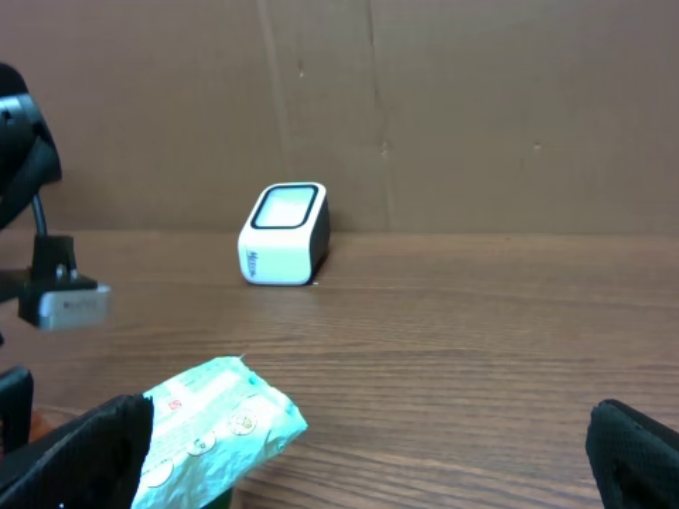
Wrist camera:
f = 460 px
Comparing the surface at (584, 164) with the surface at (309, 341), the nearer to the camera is the surface at (309, 341).
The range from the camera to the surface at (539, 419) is 12.4 inches.
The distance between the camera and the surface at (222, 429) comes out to 8.2 inches.
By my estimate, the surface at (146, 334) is 19.3 inches from the camera.
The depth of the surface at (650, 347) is 14.3 inches.
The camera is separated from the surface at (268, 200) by 23.0 inches.
